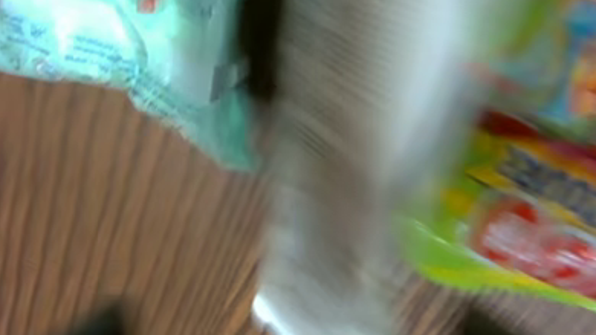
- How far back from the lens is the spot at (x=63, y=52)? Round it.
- From the viewpoint of this photo, the spot at (x=63, y=52) is 15 centimetres away.
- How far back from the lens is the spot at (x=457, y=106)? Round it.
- From the viewpoint of this photo, the spot at (x=457, y=106) is 16 centimetres away.
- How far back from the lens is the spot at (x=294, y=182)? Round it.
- From the viewpoint of this photo, the spot at (x=294, y=182) is 20 centimetres away.
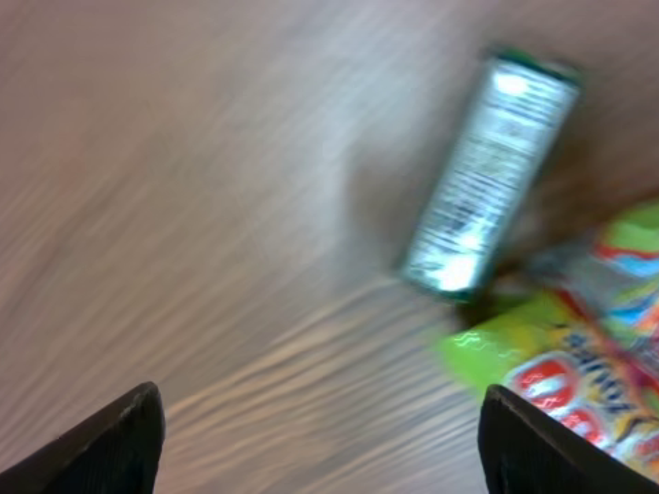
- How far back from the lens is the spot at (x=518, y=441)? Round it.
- From the viewpoint of this photo, the spot at (x=518, y=441) is 8 centimetres away.
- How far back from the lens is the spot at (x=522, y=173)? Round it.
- From the viewpoint of this photo, the spot at (x=522, y=173) is 16 centimetres away.
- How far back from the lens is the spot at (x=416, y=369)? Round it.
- From the viewpoint of this photo, the spot at (x=416, y=369) is 22 centimetres away.
